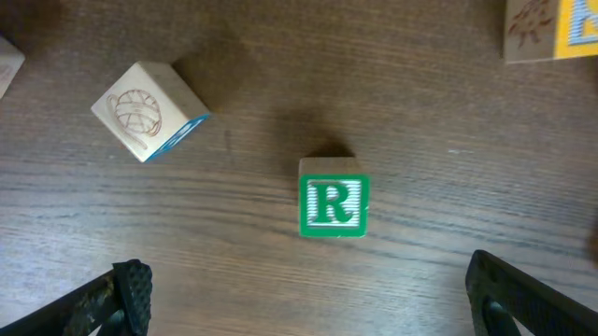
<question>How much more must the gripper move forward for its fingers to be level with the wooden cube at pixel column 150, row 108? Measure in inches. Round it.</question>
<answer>2 inches</answer>
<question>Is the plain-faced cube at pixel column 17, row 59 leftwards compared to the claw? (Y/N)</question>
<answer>Y</answer>
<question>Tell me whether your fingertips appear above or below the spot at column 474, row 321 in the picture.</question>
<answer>above</answer>
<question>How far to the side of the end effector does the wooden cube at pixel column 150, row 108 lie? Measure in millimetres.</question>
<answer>left: 60 millimetres</answer>
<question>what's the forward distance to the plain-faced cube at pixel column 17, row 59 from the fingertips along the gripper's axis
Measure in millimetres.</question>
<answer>83 millimetres</answer>
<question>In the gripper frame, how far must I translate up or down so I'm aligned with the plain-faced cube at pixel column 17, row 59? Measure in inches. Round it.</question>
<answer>up: 2 inches</answer>
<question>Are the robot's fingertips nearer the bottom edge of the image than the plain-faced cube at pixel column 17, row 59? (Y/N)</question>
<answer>Y</answer>
